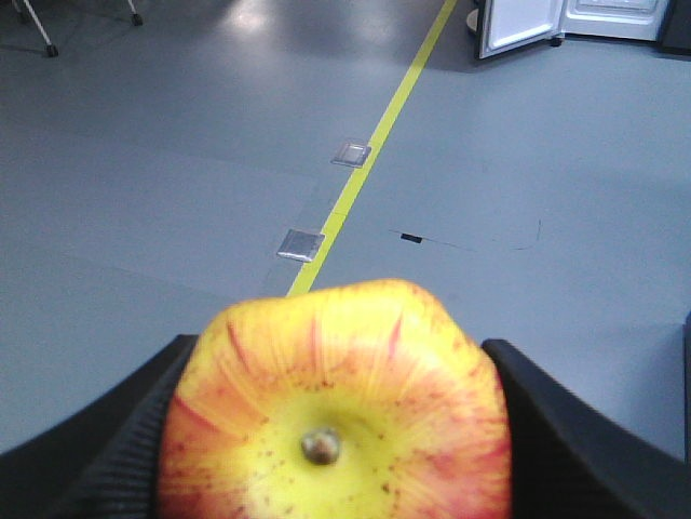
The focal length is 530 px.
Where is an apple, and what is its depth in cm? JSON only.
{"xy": [343, 402], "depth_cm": 9.5}
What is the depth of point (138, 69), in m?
2.451
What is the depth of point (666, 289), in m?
1.403
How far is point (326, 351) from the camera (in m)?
0.095
